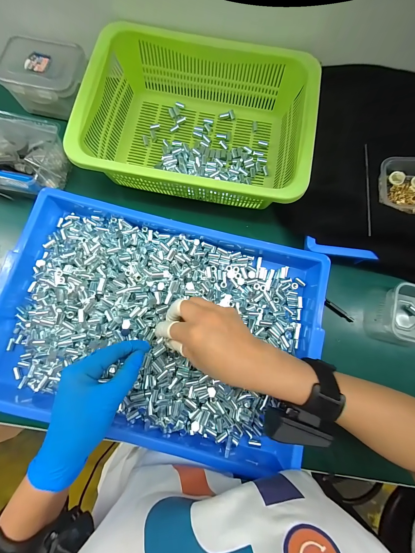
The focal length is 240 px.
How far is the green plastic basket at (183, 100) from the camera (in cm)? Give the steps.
Edges: (77, 97), (315, 136)
Physical span ≈ 36.9 cm
Span in the image = √((315 - 77)² + (136 - 97)²) = 241 px
Distance = focal length · physical span / span in the image = 240 · 36.9 / 241 = 36.7 cm
